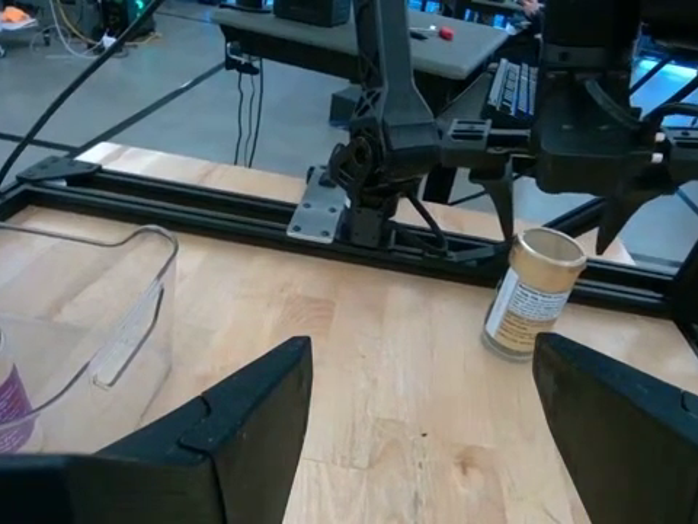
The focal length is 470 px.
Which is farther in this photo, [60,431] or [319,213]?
[319,213]

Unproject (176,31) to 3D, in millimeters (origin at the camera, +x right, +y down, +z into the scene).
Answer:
(-1680, -2257, 4707)

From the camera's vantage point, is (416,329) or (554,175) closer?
(554,175)

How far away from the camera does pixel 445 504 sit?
0.993 feet

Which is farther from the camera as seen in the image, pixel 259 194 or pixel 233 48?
pixel 233 48

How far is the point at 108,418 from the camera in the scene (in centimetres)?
27.7

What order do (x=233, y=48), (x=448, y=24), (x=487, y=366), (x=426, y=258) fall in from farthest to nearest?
(x=448, y=24) → (x=233, y=48) → (x=426, y=258) → (x=487, y=366)

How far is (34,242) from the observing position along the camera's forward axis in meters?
0.47

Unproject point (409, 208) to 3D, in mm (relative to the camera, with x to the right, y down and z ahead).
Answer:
(80, -70, 620)

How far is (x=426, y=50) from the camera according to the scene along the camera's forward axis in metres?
0.80

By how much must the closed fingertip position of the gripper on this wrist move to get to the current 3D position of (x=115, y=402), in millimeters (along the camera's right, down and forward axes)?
(-151, 61, 169)

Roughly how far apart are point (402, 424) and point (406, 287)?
0.17 m

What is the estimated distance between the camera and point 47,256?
459 millimetres

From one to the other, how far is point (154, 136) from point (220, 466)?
2978 mm

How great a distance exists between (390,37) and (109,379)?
1.167 feet

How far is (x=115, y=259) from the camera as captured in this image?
46.9 centimetres

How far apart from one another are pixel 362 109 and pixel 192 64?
399.2 centimetres

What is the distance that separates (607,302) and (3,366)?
52.4 centimetres

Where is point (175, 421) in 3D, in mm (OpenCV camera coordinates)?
(-24, 23, 68)

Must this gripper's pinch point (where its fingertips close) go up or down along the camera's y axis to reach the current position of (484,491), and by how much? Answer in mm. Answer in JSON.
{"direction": "down", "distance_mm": 136}

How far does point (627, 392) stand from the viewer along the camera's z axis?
0.07 meters

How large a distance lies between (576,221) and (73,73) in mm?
3826

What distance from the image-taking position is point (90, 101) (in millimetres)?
3004

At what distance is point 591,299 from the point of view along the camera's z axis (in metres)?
0.50

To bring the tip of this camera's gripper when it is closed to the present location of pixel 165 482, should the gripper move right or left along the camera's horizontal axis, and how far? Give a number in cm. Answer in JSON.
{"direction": "left", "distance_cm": 3.5}

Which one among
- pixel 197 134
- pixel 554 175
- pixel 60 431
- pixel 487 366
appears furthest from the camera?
pixel 197 134

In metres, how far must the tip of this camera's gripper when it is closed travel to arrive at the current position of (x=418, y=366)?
0.30
